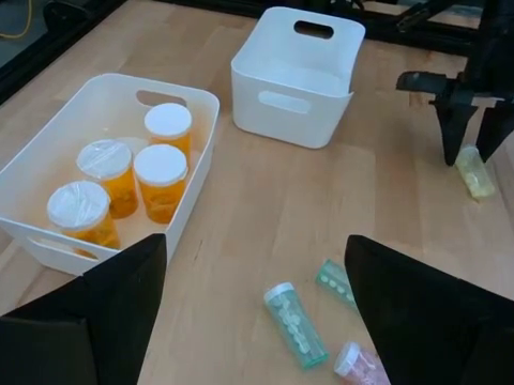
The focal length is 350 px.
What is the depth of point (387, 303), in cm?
8.3
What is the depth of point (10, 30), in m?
2.245
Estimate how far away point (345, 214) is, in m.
0.362
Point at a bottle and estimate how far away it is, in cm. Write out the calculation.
Position in the image: (105, 158)
Endpoints: (93, 142), (137, 207)
Apparent size = sqrt((137 - 93)**2 + (207 - 142)**2) = 78 px
Real size ~ 7.2 cm
Depth = focal length * real size / apparent size = 350 * 7.2 / 78 = 32.3 cm
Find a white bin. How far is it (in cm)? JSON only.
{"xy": [292, 65], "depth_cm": 53.2}
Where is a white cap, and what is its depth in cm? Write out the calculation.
Position in the image: (160, 166)
Endpoints: (134, 165), (186, 165)
Apparent size = 186 - 134 = 52 px
Real size ~ 4.4 cm
Depth = focal length * real size / apparent size = 350 * 4.4 / 52 = 29.6 cm
